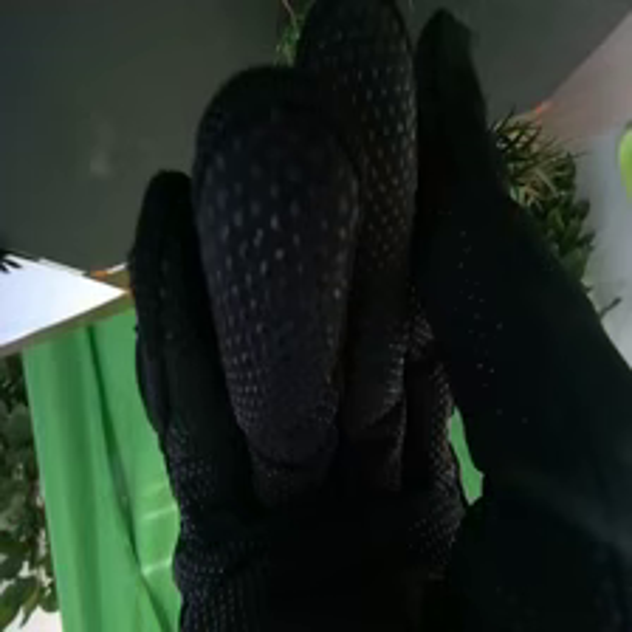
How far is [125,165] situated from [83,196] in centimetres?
3.2

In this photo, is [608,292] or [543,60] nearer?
[543,60]

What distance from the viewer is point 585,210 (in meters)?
2.38

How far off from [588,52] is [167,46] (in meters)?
0.29

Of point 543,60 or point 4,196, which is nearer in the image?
point 4,196

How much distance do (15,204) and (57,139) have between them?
0.05 m

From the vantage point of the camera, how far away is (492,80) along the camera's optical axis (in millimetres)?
233

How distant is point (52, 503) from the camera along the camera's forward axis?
1.18m

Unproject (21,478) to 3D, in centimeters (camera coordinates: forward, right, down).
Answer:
(227.8, -214.5, 66.6)

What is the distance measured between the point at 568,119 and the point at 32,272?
50.0 cm

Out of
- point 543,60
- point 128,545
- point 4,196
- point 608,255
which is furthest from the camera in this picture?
point 608,255

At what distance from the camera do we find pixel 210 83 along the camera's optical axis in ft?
0.53

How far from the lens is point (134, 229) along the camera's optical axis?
0.804 feet

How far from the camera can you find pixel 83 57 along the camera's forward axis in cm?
12.9

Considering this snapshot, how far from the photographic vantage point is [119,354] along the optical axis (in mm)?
1230

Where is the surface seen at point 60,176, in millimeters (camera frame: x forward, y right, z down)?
(173, -142, -42)

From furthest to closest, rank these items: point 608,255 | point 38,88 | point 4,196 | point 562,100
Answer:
1. point 608,255
2. point 562,100
3. point 4,196
4. point 38,88

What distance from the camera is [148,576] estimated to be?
119.4 centimetres

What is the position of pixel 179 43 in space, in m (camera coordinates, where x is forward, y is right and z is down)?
(0.139, -0.062, -0.067)

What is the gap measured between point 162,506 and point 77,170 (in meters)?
1.24

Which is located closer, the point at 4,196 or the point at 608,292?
the point at 4,196

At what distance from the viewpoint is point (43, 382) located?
1192 millimetres

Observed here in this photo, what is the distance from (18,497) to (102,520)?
1.74 metres
